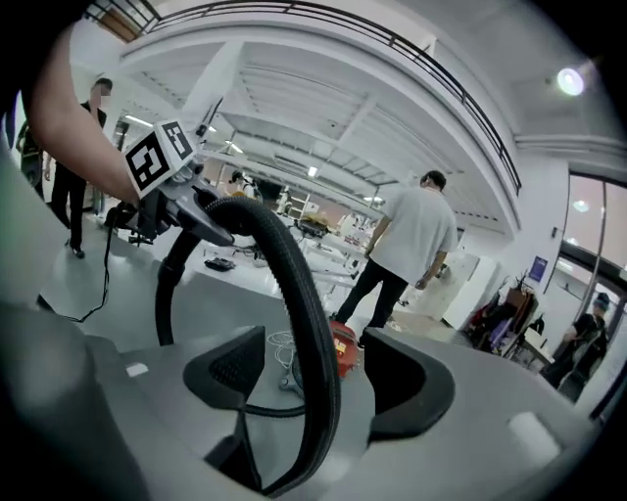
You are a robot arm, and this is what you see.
the small red vacuum cleaner seen at (x=343, y=346) z distance from camera = 0.65 m
the white shirt seen at (x=407, y=245) z distance from camera = 0.95 m
the spot at pixel (x=335, y=272) z distance from camera = 1.68 m
the spot at pixel (x=268, y=316) z distance from camera = 1.20 m
